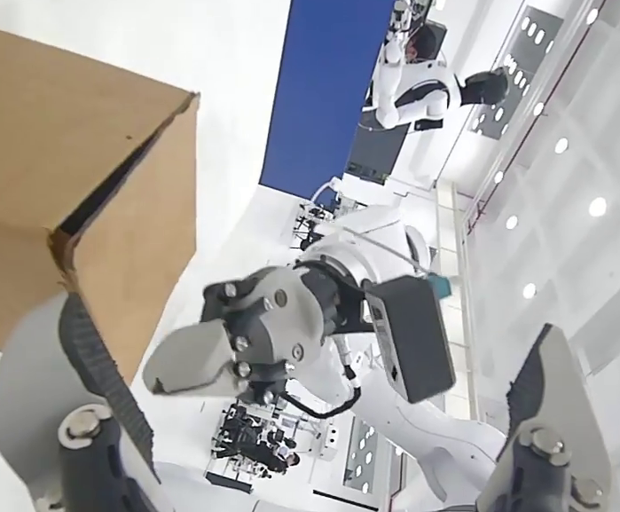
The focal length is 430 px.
<question>Tell me the distance between the camera and the spot at pixel column 45, row 24. In millimeters, please. A rough figure will do.</question>
<answer>188 millimetres</answer>
<question>For this image, determine the depth of the spot at pixel column 584, row 185. In millimeters, please. A rough figure will do.</question>
<answer>8002 millimetres</answer>
<question>Is it the spot at pixel column 493, row 334 or the spot at pixel column 63, row 152 that's closer to the camera?</question>
<answer>the spot at pixel column 63, row 152</answer>
